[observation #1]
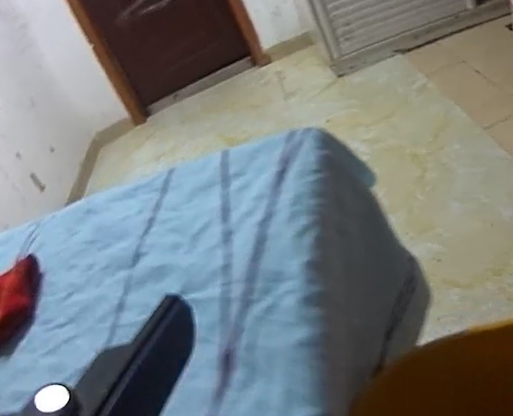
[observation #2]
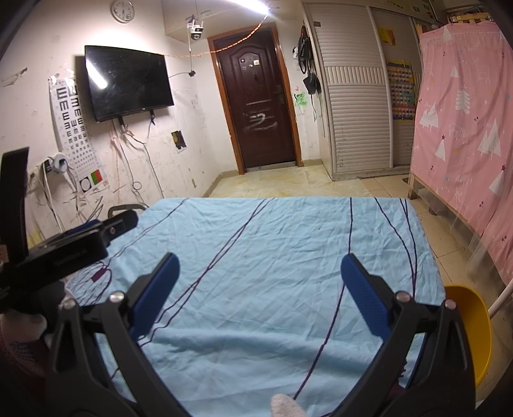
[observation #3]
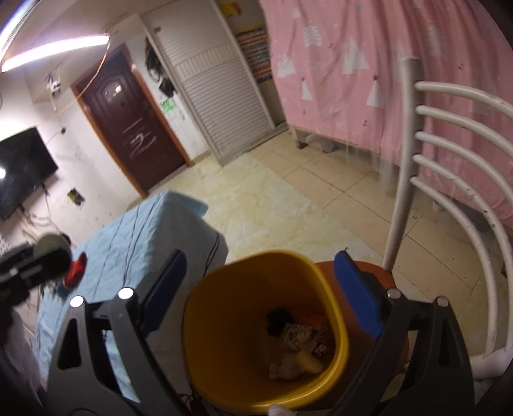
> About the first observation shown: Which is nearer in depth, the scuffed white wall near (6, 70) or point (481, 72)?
Point (481, 72), by the look of it.
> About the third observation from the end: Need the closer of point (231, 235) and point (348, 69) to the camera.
Pretty sure it's point (231, 235).
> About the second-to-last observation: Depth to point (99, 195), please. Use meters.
Close to 0.86 meters.
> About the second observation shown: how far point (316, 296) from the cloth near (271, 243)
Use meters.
0.11 meters or so.
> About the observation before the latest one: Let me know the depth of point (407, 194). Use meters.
The depth is 1.53 meters.
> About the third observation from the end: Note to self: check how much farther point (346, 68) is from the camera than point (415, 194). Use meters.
Approximately 0.77 meters.
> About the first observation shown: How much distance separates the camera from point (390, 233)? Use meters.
Looks like 0.34 meters.
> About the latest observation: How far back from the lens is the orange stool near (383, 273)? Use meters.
About 0.38 meters.
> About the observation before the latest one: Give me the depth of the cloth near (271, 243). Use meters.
0.27 meters or so.
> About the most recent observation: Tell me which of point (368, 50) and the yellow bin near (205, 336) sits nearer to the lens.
Going with the yellow bin near (205, 336).
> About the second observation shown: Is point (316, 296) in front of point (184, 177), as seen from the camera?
yes
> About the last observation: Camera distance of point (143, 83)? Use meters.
1.80 meters or so.
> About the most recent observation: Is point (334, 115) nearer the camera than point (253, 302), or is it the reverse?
The nearer one is point (253, 302).
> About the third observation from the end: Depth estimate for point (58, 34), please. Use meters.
Roughly 2.41 meters from the viewpoint.
